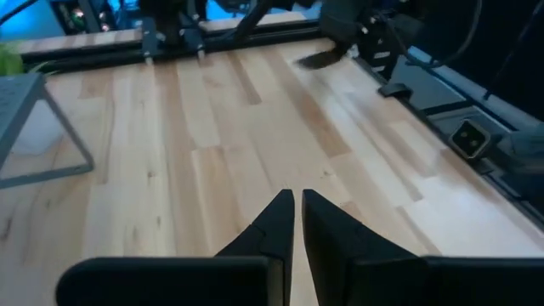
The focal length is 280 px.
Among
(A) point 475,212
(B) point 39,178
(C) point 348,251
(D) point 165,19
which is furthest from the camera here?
(D) point 165,19

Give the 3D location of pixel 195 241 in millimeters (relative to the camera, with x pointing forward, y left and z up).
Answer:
(294, 83, -92)

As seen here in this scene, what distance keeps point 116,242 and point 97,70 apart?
40.8 centimetres

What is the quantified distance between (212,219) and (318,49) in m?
0.464

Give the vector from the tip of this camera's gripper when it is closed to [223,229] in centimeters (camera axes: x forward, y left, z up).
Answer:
(19.4, 6.5, -6.3)

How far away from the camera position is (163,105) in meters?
0.463

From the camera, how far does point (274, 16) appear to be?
713 millimetres

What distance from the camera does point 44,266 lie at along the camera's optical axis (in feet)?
0.896

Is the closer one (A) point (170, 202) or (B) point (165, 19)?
(A) point (170, 202)

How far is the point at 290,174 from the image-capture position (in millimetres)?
360

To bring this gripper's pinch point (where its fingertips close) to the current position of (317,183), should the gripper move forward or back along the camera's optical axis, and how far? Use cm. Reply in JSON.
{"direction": "forward", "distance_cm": 24.2}

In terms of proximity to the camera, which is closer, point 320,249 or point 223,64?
point 320,249

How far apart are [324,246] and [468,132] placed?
38.3cm

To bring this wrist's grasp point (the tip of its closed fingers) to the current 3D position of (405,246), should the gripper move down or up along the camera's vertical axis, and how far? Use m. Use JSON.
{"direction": "down", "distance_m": 0.077}

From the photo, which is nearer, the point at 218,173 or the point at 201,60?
the point at 218,173

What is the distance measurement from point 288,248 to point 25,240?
1.176 feet

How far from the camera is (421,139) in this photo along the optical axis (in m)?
0.410

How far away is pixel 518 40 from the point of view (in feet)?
5.462

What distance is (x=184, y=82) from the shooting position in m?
0.512

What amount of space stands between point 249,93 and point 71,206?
0.311 meters

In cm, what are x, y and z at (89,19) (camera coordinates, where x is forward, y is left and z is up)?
(162.0, 109.6, 80.8)

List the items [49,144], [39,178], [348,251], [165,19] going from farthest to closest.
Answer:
[165,19], [49,144], [39,178], [348,251]

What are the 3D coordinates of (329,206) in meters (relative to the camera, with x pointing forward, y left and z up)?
(0.089, -0.018, -0.017)

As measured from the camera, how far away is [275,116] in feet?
1.467

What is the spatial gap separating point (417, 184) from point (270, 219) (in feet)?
1.088

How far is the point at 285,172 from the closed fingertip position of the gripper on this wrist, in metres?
0.253

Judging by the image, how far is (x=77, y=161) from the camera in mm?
371
